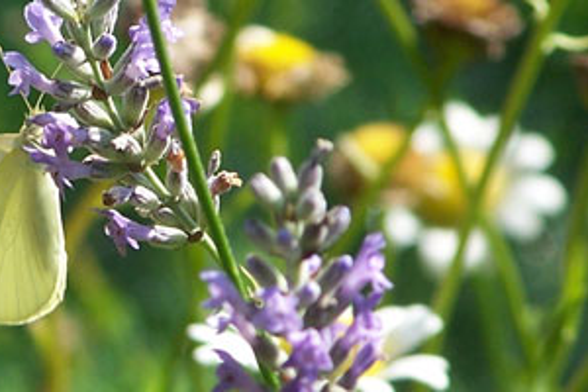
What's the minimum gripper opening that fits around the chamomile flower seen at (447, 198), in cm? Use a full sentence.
The chamomile flower seen at (447, 198) is approximately 3cm in width.
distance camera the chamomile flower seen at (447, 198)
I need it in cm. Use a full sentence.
Measured from the camera, the chamomile flower seen at (447, 198) is 56cm away.
